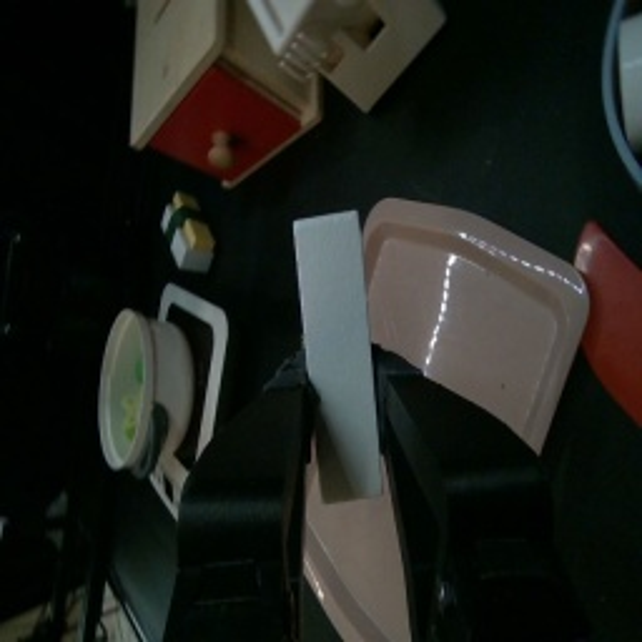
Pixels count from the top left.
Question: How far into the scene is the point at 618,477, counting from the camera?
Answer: 18.1 cm

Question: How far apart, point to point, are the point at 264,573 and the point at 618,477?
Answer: 18.6 cm

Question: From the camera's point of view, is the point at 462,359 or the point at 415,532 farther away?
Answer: the point at 462,359

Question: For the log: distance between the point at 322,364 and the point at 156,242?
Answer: 55.7 cm

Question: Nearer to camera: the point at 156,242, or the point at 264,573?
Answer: the point at 264,573

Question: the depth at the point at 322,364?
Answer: 11.9 cm

